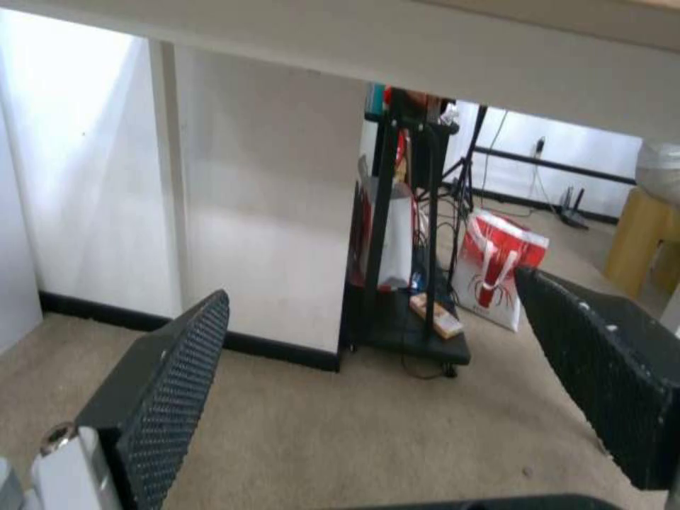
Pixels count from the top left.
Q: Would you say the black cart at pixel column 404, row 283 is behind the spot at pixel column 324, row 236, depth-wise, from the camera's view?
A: Yes
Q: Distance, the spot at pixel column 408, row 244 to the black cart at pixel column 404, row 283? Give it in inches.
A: About 4.3 in
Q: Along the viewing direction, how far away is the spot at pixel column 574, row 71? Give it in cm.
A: About 21.8 cm
